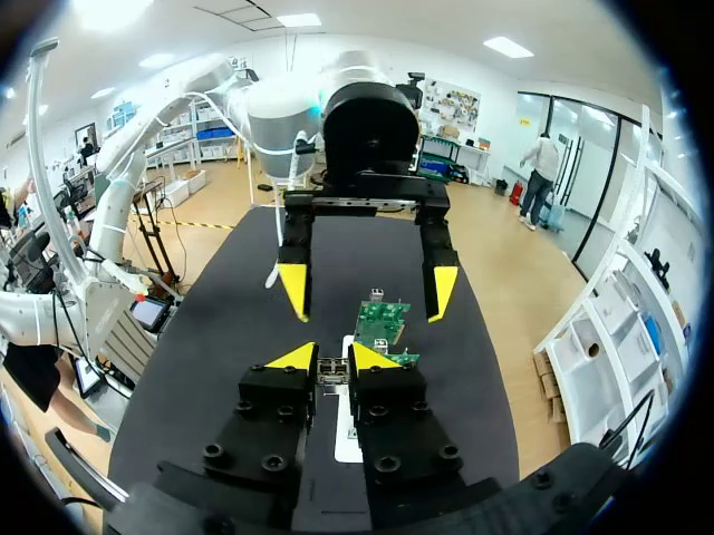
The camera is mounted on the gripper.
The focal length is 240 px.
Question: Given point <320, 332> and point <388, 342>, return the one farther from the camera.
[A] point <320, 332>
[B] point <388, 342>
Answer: [A]

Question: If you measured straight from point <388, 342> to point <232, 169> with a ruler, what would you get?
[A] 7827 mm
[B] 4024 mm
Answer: [B]

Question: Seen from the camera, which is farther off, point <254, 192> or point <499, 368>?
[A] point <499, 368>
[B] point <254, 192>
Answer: [B]

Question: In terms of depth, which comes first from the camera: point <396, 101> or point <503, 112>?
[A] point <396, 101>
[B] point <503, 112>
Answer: [A]

